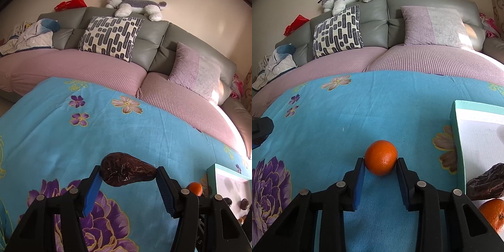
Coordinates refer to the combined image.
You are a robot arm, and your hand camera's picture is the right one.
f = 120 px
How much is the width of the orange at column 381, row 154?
1.2 inches
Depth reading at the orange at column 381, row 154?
4.3 inches
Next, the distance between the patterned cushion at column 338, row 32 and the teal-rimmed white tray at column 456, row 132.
34.2 inches
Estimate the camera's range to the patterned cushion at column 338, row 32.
22.8 inches
